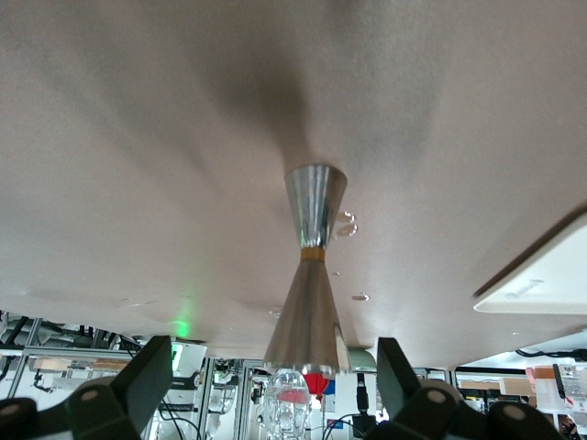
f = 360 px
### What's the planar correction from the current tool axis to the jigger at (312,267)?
0.019 metres to the right, 0.035 metres up

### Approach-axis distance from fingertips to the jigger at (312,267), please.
0.039 metres

